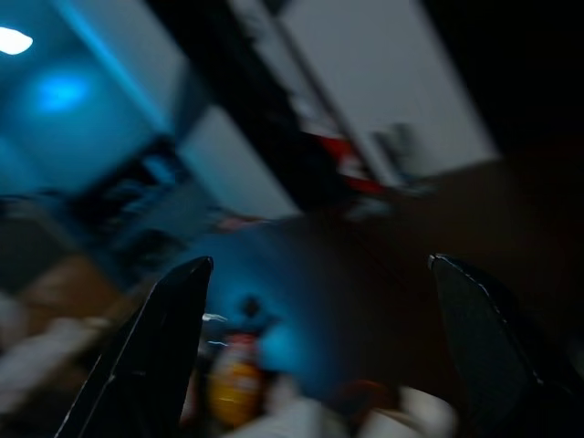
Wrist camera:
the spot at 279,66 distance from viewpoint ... 91.1 centimetres.
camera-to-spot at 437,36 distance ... 54.8 centimetres.
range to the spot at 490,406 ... 7.6 centimetres.
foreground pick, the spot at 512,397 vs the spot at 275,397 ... The spot at 512,397.
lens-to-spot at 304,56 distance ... 80.2 centimetres.
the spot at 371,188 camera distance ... 87.0 centimetres.
